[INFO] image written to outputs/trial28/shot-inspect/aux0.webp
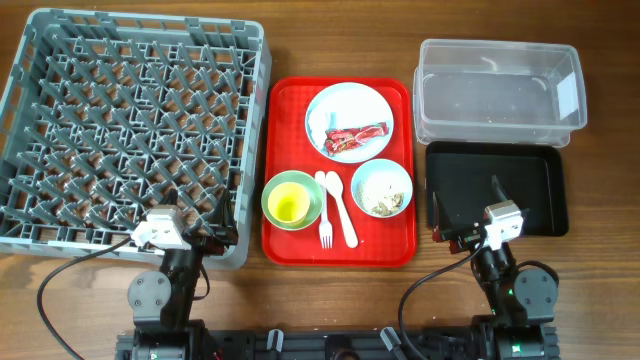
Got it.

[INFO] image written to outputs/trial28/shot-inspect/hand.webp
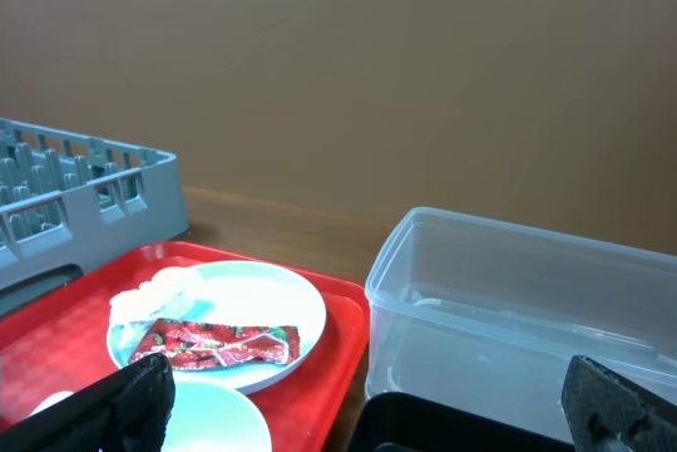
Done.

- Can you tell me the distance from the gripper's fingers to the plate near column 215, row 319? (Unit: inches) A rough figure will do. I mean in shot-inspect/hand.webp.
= 13
